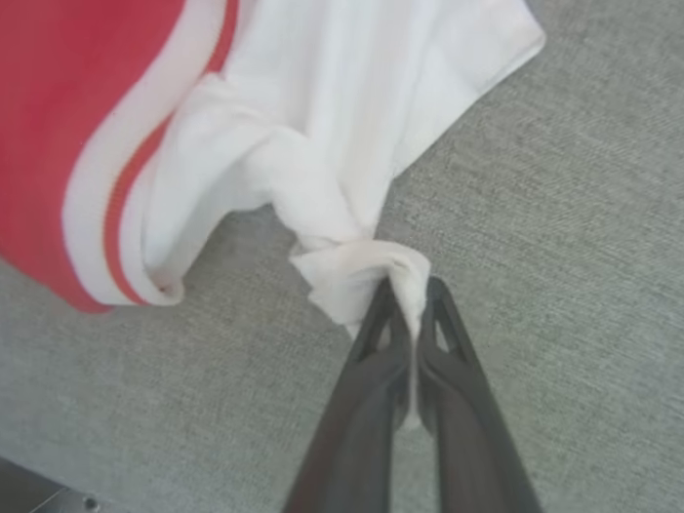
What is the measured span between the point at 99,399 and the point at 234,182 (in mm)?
71

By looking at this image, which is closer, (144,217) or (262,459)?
(144,217)

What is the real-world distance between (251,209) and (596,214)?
81 millimetres

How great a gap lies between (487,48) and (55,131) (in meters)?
0.096

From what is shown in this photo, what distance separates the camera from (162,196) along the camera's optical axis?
10.4 cm

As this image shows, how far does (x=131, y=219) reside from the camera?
0.105m

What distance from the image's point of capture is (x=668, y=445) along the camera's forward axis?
0.376ft

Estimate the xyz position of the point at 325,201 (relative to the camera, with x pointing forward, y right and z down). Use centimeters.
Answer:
(10.4, -0.3, -1.2)

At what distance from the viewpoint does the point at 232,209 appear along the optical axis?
0.368 ft

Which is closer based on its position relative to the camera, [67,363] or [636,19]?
[636,19]

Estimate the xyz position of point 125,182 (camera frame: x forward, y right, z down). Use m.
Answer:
(0.104, -0.044, -0.015)

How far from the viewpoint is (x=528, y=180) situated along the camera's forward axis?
0.111 meters

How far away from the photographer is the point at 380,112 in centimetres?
10.6

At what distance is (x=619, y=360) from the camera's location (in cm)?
11.3

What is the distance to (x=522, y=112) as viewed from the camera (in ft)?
0.358

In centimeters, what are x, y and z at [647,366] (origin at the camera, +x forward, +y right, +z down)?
(11.3, 7.6, 2.7)

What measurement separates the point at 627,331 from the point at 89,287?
0.411 ft

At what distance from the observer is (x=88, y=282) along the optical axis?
110 millimetres

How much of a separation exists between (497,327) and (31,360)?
4.70 inches

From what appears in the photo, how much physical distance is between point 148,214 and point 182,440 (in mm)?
62

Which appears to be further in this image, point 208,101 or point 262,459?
point 262,459
